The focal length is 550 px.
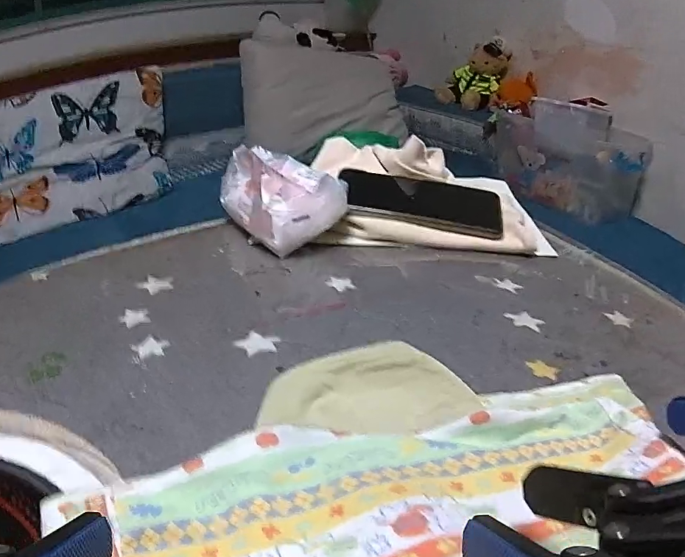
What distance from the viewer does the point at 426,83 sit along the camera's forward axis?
2234mm

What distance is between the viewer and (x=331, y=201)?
0.473 metres

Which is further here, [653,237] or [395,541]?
[653,237]

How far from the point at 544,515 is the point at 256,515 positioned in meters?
0.115

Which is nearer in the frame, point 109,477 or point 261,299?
point 109,477

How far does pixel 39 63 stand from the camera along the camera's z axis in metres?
1.978

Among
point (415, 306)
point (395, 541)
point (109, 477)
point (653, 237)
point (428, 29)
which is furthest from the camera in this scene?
point (428, 29)

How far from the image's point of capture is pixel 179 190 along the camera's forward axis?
1.701 metres

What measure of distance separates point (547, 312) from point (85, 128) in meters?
1.553

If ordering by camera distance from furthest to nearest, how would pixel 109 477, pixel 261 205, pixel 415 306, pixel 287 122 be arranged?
pixel 287 122
pixel 261 205
pixel 415 306
pixel 109 477

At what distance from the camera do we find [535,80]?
176.6 cm

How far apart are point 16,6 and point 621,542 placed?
2759 mm

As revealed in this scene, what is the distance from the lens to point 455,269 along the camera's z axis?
0.467 metres

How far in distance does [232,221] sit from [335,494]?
15.03 inches

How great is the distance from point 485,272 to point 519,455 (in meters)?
0.239

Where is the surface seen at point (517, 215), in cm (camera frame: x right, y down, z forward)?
(17.2, -6.6, 52.2)

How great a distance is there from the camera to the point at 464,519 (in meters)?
0.205

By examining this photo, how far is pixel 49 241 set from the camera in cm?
138.6

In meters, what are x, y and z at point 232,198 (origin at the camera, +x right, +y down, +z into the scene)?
(-0.103, -0.078, 0.515)

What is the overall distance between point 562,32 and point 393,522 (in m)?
1.849

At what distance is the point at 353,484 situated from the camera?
0.222 metres

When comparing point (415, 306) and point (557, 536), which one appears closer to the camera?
point (557, 536)

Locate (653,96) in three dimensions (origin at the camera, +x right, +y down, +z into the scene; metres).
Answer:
(0.935, -0.591, 1.403)
